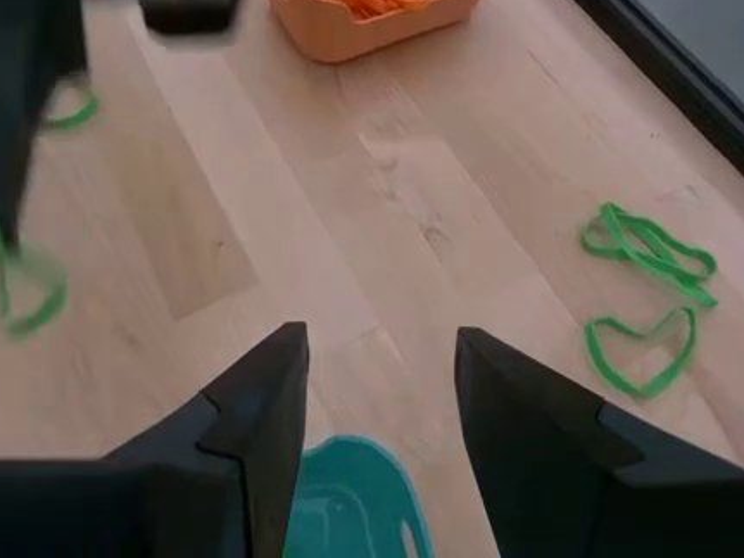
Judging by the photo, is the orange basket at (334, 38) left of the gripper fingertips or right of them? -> left
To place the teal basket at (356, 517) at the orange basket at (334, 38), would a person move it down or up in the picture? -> up
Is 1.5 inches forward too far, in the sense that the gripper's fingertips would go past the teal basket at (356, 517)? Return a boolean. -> false
